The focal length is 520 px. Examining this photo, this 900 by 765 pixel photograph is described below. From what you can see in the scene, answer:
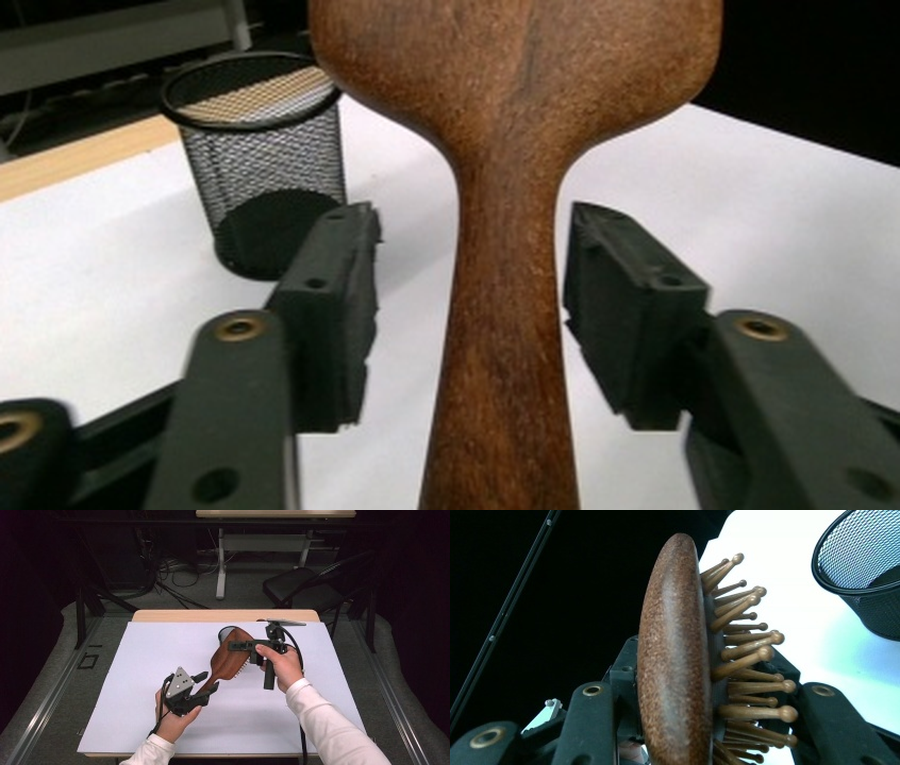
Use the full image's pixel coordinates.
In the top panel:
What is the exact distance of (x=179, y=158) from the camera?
38.5cm

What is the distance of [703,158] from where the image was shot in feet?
1.348

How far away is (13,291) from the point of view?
27.6 cm

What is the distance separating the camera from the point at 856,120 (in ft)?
2.005

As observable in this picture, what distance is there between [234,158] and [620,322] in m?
0.207

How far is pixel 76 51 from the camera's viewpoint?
1384 mm

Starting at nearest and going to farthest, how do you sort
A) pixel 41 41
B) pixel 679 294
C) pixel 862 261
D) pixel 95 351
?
1. pixel 679 294
2. pixel 95 351
3. pixel 862 261
4. pixel 41 41

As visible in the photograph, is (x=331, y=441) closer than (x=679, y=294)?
No

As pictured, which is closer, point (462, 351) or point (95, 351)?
point (462, 351)

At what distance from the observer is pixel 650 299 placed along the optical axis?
75 millimetres

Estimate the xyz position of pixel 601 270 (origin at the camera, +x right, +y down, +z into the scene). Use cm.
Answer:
(2.6, 0.3, 8.9)

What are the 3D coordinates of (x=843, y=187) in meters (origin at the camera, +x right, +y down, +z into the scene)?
(0.292, -0.050, 0.386)

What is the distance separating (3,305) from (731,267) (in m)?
0.411

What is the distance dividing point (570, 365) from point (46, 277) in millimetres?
292

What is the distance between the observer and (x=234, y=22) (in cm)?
161.2

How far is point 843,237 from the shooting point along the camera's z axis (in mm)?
342

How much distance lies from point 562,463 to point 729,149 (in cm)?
41.9
